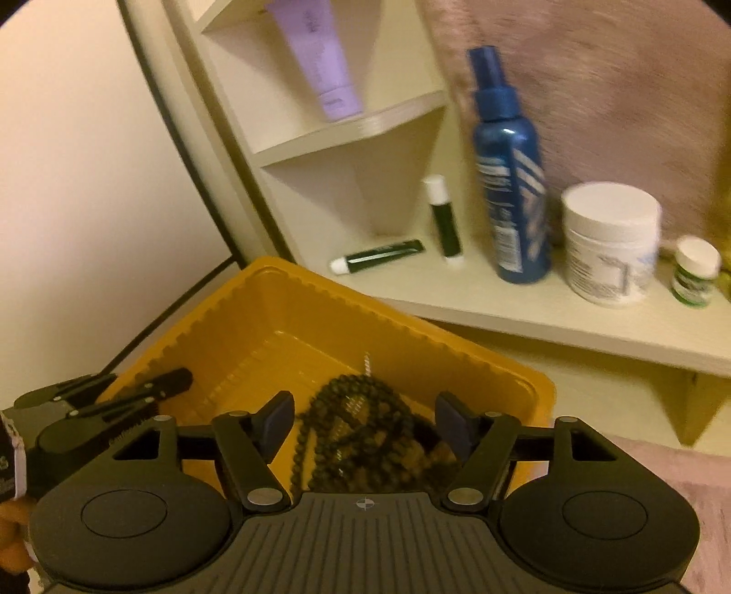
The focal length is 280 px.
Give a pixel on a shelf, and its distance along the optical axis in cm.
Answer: (525, 311), 14.8 cm
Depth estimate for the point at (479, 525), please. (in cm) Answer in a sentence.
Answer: The distance between the lens and the point at (479, 525) is 4.7 cm.
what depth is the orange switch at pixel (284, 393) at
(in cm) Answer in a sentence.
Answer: I don't see the orange switch anywhere in the frame.
